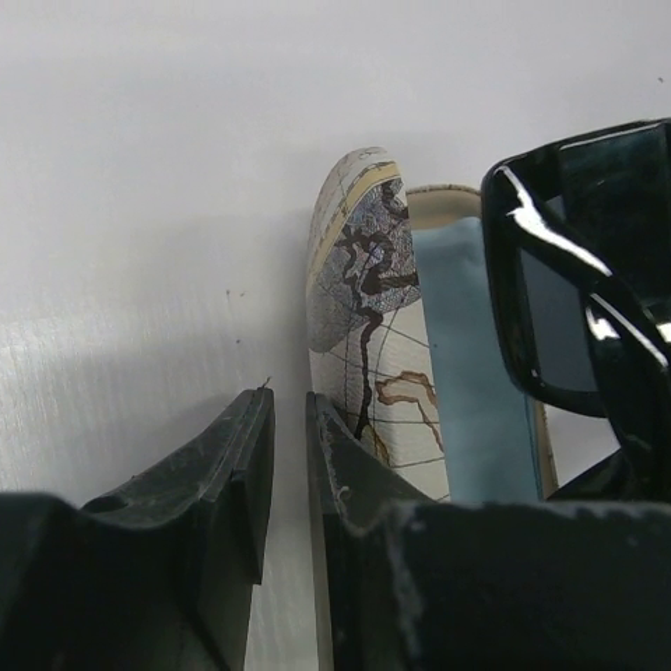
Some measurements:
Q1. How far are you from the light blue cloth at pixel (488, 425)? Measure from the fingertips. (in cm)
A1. The light blue cloth at pixel (488, 425) is 5.7 cm away.

